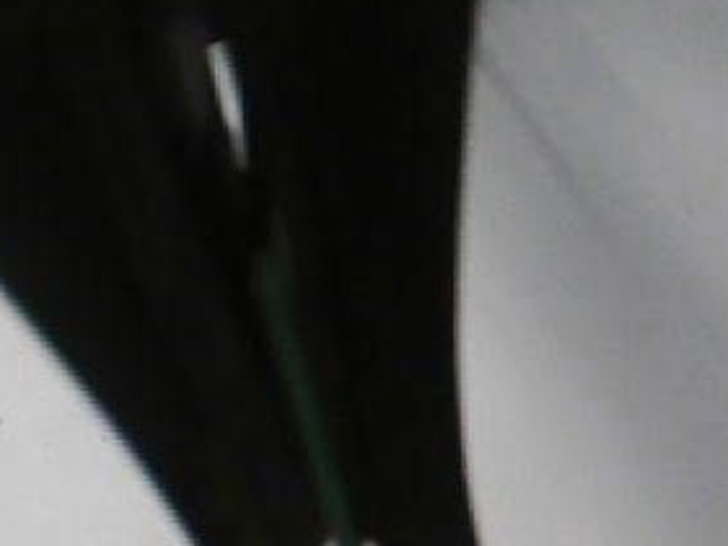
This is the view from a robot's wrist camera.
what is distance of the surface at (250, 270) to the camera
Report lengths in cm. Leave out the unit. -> 7.9
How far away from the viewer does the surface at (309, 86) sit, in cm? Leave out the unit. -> 6.9
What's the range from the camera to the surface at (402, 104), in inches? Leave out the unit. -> 2.8
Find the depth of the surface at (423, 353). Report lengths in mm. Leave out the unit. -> 78
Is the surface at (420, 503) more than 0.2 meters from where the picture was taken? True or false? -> False
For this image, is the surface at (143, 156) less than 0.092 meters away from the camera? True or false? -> True
